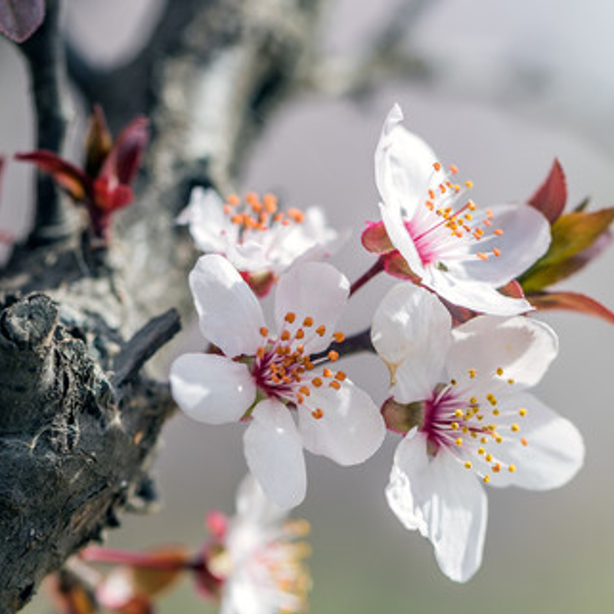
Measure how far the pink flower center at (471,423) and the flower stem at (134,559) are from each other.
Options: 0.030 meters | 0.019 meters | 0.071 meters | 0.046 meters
0.046 meters
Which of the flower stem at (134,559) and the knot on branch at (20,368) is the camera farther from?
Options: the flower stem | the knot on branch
the flower stem
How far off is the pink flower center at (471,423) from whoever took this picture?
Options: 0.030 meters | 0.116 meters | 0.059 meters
0.116 meters
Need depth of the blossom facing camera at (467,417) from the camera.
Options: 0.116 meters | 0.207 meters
0.116 meters
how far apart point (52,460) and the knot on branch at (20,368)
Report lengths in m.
0.008 meters
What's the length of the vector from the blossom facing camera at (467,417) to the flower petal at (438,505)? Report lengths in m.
0.009 meters
